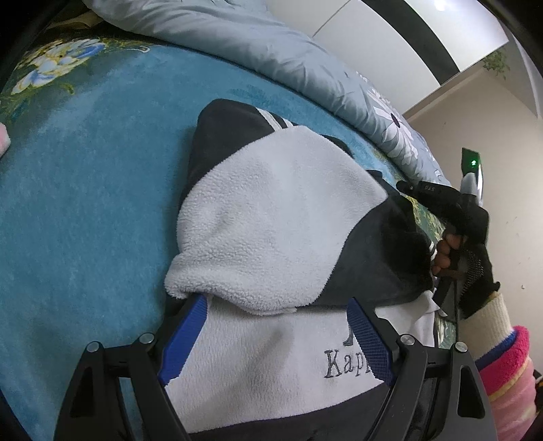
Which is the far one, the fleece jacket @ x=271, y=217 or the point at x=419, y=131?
The point at x=419, y=131

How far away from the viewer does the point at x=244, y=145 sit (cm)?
Roughly 14.0 cm

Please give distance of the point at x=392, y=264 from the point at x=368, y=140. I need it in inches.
Roughly 13.4 in

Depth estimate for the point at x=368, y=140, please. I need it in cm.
Roughly 41.8 cm

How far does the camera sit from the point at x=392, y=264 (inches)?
Roughly 8.4 in

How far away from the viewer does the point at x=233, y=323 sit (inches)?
Roughly 4.9 in

